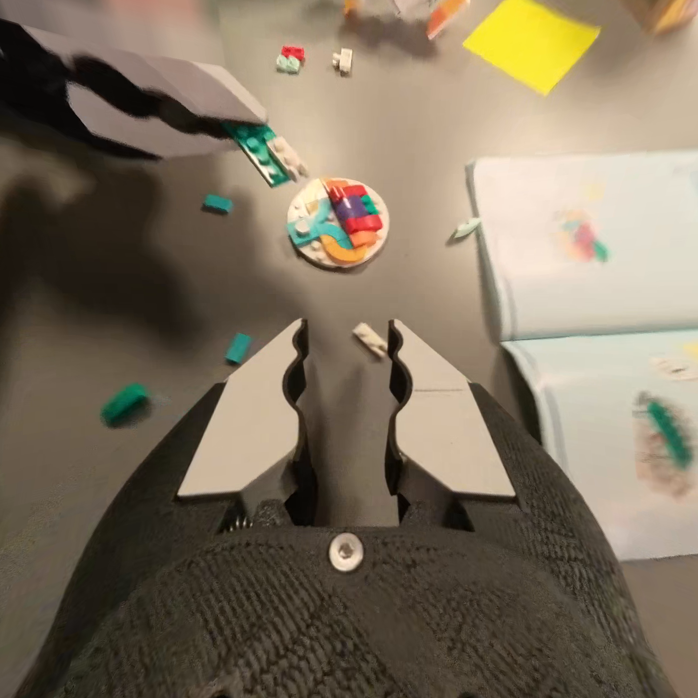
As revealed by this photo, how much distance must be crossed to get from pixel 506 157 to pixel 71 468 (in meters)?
0.323

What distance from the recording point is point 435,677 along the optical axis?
0.038 m

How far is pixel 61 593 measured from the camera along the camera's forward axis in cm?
13.7

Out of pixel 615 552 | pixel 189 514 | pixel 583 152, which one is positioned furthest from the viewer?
pixel 583 152

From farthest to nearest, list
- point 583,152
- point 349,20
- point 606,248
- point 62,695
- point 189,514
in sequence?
point 349,20 > point 583,152 > point 606,248 > point 189,514 > point 62,695

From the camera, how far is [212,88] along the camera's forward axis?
0.115 m

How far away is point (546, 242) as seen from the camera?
0.600 feet

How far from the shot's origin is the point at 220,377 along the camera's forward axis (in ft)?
0.537

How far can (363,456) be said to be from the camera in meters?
0.155

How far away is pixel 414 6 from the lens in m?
0.238

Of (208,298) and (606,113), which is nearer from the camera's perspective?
(208,298)

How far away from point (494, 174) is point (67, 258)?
0.908 feet

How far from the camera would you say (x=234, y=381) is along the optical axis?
94 millimetres

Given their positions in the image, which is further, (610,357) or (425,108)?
(425,108)

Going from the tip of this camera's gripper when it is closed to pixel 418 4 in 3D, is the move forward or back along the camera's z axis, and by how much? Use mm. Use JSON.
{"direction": "forward", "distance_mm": 85}

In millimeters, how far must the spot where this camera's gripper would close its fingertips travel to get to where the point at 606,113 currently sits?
254

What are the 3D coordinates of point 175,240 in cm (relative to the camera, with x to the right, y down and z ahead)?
(-10.9, -6.8, 18.4)

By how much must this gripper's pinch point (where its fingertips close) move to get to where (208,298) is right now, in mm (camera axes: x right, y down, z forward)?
(-83, -17, 22)

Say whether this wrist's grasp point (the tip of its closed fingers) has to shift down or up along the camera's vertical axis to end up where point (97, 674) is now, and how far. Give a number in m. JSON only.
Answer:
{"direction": "down", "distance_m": 0.056}

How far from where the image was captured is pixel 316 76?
0.219 m

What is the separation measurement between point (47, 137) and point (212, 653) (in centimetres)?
30.9

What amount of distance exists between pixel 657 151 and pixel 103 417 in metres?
0.395

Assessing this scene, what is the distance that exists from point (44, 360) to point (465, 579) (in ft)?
0.733

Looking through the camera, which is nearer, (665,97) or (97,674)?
(97,674)

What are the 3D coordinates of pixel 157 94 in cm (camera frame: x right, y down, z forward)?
(-8.8, -11.7, 13.4)

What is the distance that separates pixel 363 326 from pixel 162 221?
0.479 feet

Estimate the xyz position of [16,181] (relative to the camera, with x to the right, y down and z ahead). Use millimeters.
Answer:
(-217, -109, 191)
